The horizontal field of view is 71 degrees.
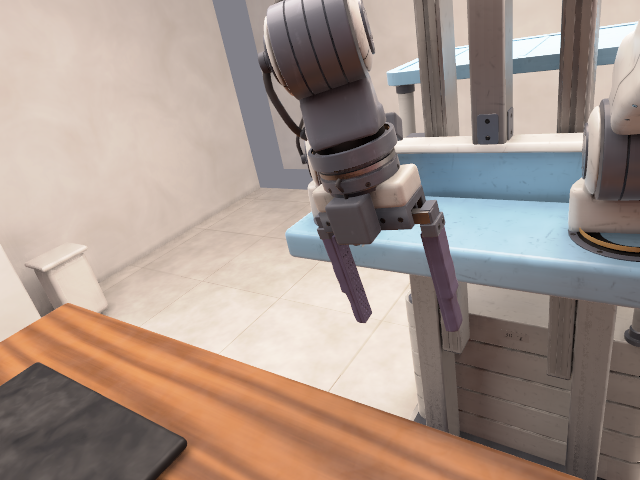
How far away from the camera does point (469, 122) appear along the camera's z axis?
3369mm

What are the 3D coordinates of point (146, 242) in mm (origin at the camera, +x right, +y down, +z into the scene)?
(-1245, 18, 3236)

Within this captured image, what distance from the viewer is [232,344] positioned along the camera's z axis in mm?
2104

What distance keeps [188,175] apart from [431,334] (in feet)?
9.538

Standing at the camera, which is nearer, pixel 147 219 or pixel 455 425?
pixel 455 425

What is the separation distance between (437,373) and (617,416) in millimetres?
366

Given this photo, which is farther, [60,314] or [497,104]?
[60,314]

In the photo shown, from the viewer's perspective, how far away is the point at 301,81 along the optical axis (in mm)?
308

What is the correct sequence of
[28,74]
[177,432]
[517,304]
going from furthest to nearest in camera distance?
[28,74]
[517,304]
[177,432]

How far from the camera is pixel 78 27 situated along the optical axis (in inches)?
106.48

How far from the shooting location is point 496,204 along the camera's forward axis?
0.652 meters

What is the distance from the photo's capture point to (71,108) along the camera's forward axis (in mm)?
2718

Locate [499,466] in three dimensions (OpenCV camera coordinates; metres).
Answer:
(0.210, 0.265, 0.527)

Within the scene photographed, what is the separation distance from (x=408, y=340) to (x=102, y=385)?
1350mm

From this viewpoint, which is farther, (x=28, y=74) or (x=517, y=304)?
(x=28, y=74)

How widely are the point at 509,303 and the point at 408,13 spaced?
2858 millimetres

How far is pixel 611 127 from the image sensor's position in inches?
17.41

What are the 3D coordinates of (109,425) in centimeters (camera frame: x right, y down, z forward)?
(-31.7, 27.9, 67.9)

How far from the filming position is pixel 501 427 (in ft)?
3.666

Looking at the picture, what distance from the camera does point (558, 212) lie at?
59.5cm

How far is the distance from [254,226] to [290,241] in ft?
8.792

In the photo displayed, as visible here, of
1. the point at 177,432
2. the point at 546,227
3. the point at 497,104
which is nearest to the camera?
the point at 546,227

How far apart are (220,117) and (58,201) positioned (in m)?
1.460
